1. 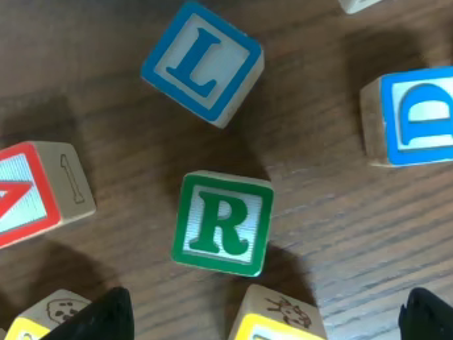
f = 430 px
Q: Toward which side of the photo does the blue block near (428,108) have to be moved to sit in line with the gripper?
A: Left
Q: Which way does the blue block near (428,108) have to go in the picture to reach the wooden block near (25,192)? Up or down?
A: Down
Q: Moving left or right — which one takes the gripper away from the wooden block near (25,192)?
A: Right
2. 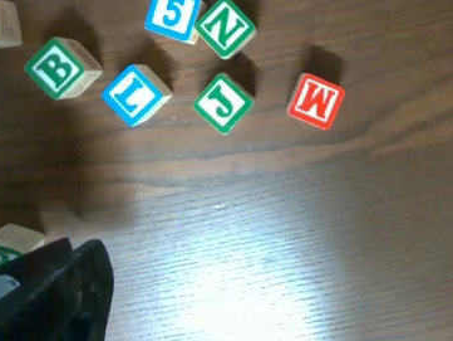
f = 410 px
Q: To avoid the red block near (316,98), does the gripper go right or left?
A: Left
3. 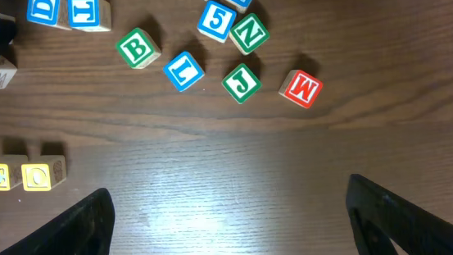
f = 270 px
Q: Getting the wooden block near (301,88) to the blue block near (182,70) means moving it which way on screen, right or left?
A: Left
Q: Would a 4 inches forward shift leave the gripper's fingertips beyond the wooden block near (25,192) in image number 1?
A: Yes
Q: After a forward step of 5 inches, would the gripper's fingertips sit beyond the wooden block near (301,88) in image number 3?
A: No
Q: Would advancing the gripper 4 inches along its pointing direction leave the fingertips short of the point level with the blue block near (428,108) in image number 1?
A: No
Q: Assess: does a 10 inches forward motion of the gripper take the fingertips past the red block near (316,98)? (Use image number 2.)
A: Yes
